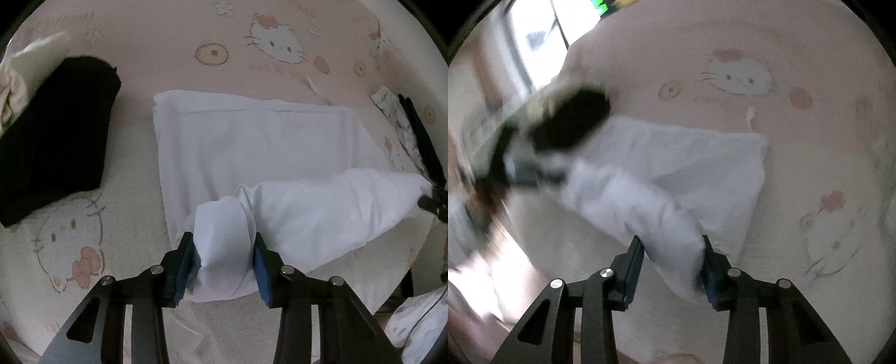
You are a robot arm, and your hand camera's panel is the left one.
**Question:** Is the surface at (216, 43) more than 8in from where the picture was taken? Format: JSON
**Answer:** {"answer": true}

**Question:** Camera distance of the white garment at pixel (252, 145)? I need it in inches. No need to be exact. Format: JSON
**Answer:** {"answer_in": 9}

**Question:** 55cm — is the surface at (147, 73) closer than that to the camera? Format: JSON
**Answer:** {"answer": true}

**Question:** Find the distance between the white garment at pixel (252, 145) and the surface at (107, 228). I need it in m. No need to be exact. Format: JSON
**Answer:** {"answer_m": 0.21}

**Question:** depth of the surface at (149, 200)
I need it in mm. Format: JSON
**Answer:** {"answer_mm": 185}

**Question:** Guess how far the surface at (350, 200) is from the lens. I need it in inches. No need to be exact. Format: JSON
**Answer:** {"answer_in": 6}

